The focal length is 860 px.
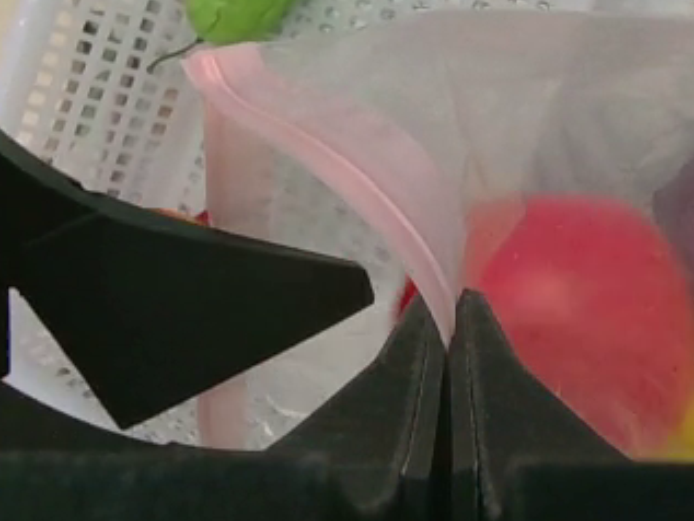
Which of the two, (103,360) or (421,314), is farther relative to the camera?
(103,360)

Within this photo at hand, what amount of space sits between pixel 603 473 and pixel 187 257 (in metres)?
0.198

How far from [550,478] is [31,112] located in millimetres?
445

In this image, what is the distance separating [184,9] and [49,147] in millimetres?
100

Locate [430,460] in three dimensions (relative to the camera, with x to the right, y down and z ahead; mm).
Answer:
(8, 19, 81)

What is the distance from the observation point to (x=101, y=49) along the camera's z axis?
0.448 metres

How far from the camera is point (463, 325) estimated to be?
0.125m

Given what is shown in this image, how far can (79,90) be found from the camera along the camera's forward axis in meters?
0.451

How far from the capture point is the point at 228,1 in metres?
0.434

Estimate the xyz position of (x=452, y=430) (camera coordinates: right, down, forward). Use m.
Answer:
(0.011, 0.017, 0.090)

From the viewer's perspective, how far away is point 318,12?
456 millimetres

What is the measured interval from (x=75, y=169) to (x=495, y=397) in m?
0.410

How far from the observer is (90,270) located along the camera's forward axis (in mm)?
220

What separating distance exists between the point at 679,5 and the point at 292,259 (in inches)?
9.52

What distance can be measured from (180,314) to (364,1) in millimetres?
266

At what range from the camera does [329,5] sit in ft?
1.484

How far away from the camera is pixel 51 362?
1.430 ft

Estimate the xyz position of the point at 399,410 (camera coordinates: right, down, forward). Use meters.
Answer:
(0.006, 0.016, 0.094)

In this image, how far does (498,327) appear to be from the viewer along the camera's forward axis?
125 millimetres
